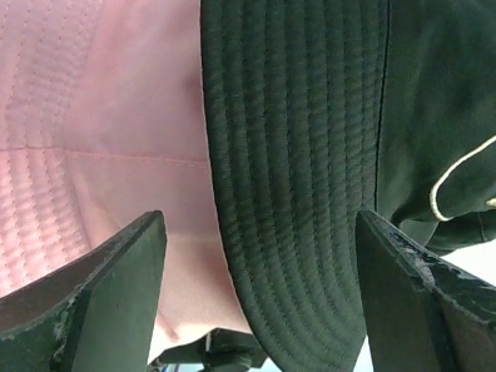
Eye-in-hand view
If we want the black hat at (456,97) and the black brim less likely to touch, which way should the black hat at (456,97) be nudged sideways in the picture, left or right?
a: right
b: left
a
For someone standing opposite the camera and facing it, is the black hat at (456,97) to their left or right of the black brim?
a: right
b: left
b
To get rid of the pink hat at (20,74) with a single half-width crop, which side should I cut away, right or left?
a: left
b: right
a
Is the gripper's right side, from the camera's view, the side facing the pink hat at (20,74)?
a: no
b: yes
a
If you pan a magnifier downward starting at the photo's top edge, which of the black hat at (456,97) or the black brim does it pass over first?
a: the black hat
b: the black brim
b
